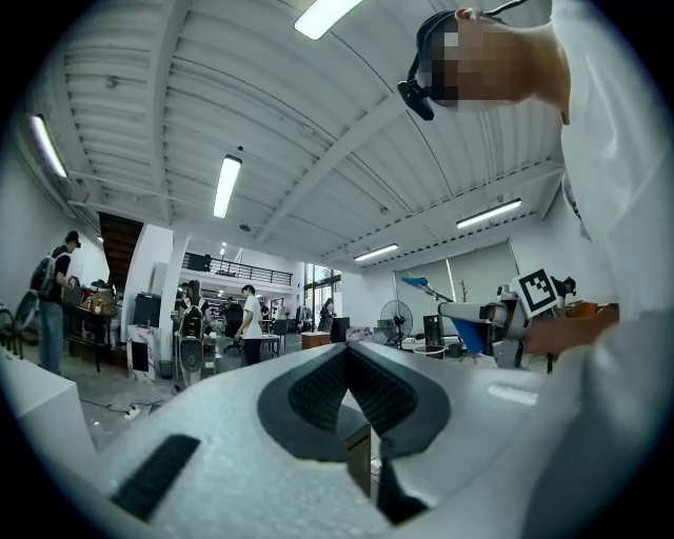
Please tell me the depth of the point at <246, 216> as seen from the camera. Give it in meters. 2.66 m
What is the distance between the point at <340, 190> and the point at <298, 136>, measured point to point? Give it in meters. 0.97 m
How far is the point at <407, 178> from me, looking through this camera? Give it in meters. 1.94 m
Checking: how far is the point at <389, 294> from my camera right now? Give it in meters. 4.91 m
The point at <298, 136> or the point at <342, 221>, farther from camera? the point at <342, 221>
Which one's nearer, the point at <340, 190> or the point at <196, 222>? the point at <340, 190>
